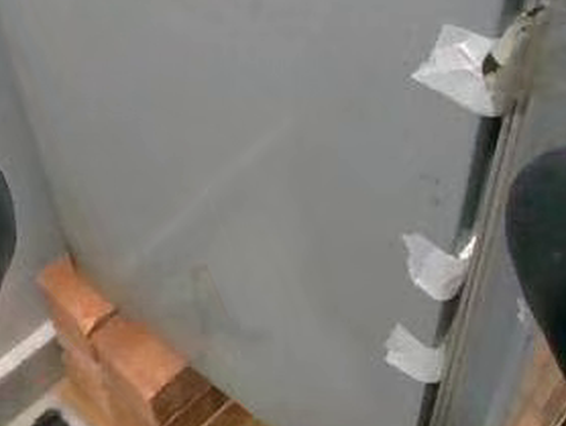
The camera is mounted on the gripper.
| further back: the surface at (222, 86) or the surface at (341, 82) | The surface at (222, 86) |
| the surface at (210, 92) depth | 476 millimetres |
| real distance the surface at (341, 82) to the surface at (467, 341) | 162 millimetres |
| farther object (the surface at (467, 341) | the surface at (192, 265)) | The surface at (192, 265) |
| sensor-to-surface at (222, 329) distance | 673 millimetres |
| depth of the surface at (334, 361) | 570 millimetres |
| straight-line distance the surface at (334, 361) to the surface at (222, 329) | 133 millimetres |
